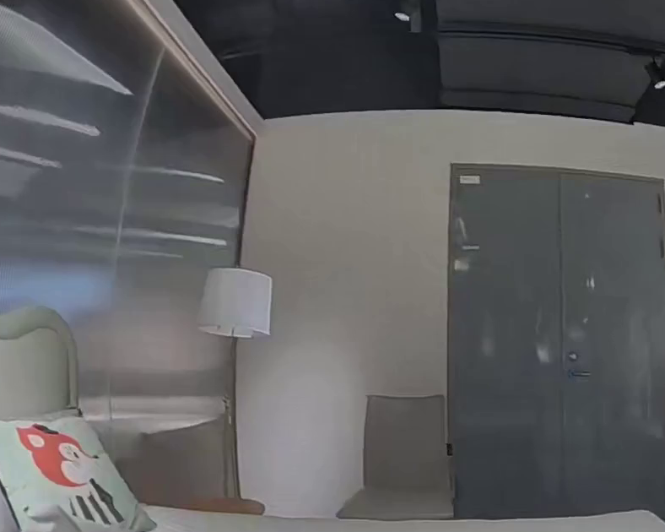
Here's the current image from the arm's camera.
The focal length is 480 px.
Prompt: So how far away from us is the spot at pixel <537, 344> in this picture? Measure in metres. Roughly is fine.
Response: 2.7 m

Prompt: Find the distance between the spot at pixel <348, 406> and the spot at pixel <425, 89>. Measure in metres. Roughly is fine.
Response: 2.2 m

Prompt: Report the depth value at the spot at pixel <201, 347>. Measure in metres. Roughly is fine.
Response: 2.8 m

Prompt: Depth reading at the spot at pixel <203, 190>? Measure in metres. Roughly is fine.
Response: 2.9 m

